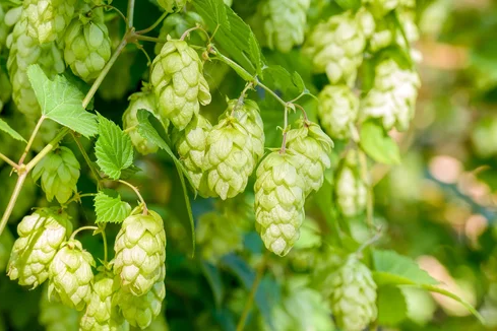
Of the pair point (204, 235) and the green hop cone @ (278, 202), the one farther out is point (204, 235).
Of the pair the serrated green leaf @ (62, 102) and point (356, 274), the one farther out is point (356, 274).
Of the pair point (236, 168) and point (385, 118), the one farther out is point (385, 118).
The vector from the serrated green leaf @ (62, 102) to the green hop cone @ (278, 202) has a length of 96 mm.
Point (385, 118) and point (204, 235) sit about 121 mm from each other.
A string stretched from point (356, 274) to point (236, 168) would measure 187 mm.
